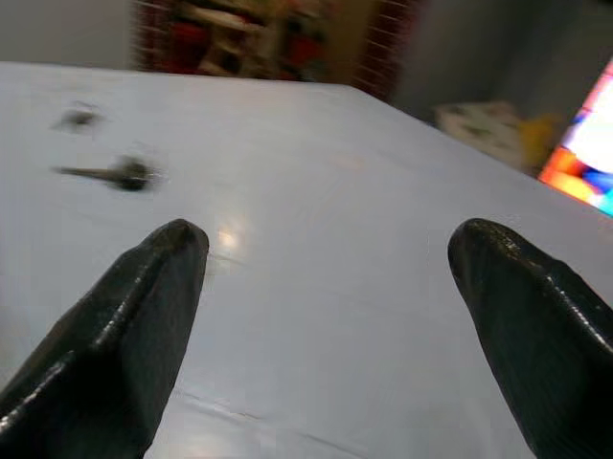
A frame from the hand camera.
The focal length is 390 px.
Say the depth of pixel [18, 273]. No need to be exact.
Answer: Somewhere near 24 centimeters.
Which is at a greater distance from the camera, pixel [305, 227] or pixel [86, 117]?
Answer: It would be pixel [86, 117].
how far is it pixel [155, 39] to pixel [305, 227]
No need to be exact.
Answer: Roughly 86 centimeters in a straight line.
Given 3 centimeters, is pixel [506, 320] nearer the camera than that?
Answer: No.
